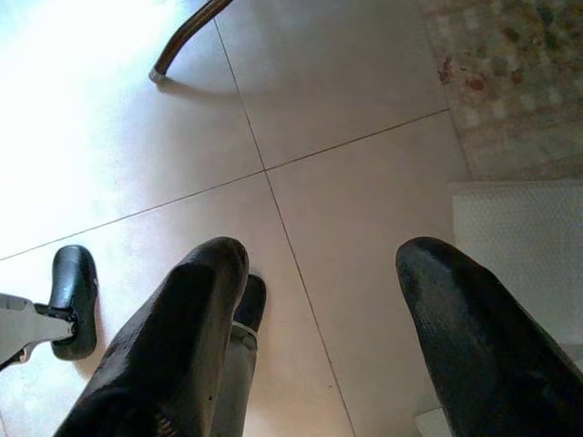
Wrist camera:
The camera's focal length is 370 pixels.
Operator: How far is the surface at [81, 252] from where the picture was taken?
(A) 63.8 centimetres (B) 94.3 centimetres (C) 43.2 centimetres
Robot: (A) 63.8 centimetres
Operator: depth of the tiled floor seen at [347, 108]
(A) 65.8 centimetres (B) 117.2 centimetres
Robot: (A) 65.8 centimetres
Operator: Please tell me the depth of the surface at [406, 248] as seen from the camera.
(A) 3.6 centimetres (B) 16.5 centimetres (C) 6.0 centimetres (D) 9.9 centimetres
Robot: (D) 9.9 centimetres
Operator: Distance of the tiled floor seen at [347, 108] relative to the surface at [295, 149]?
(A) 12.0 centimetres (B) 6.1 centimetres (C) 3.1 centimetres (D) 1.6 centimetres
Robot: (A) 12.0 centimetres
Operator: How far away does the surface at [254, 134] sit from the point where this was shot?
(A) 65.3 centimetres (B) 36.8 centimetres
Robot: (A) 65.3 centimetres
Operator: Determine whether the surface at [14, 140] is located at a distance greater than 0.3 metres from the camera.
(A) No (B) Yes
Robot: (B) Yes
